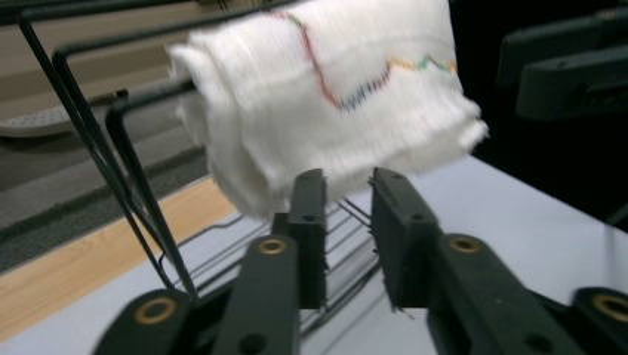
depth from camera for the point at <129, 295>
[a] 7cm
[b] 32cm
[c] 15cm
b
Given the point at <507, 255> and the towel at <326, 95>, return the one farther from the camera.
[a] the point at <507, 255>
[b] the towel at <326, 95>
a
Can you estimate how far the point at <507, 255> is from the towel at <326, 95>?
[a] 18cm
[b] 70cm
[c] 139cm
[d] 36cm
d
